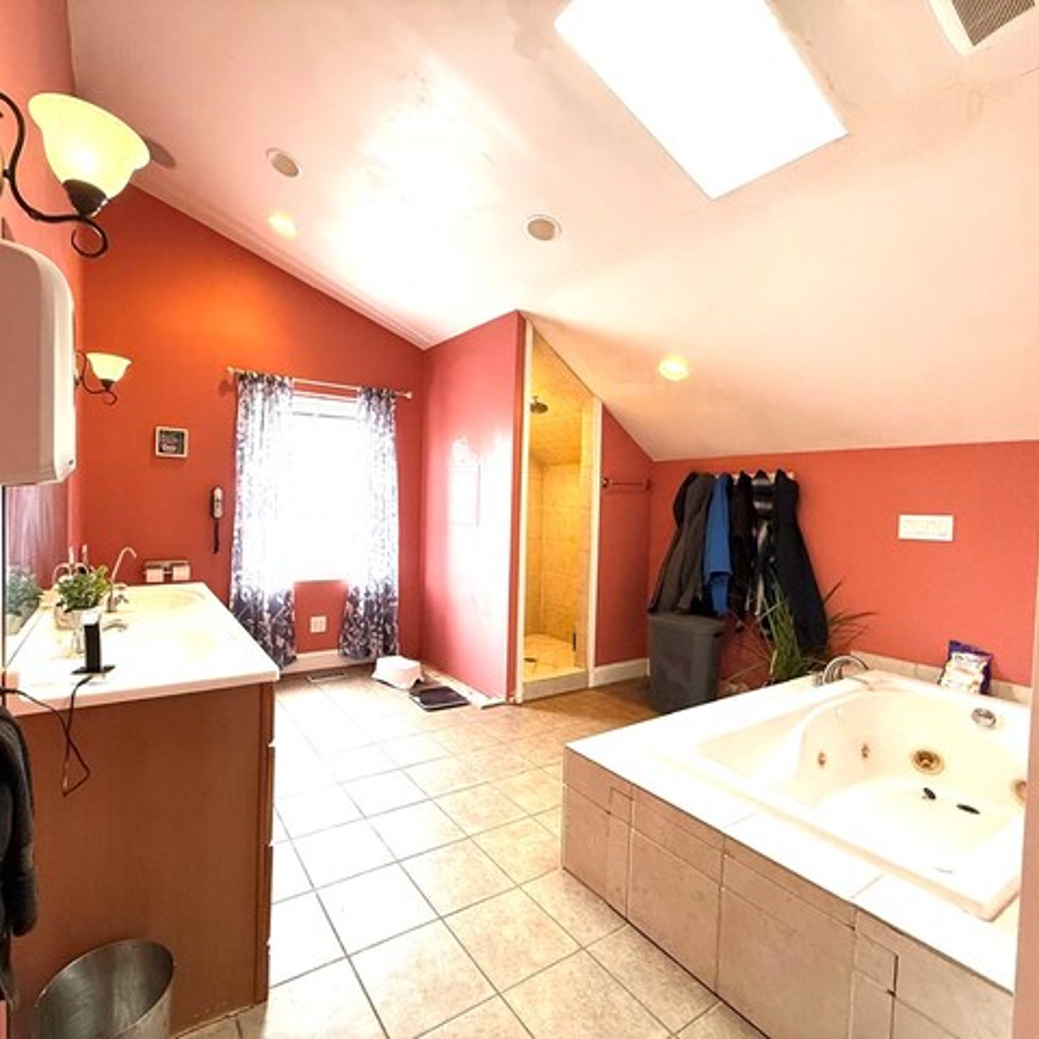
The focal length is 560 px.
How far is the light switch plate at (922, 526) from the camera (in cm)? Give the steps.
Endpoints: (897, 528), (954, 528)
Real size ≈ 27.8 cm
Size in pixels = 954 − 897 = 57 px
Distance = focal length × real size ÷ size in pixels = 560 × 27.8 ÷ 57 = 273.1 cm
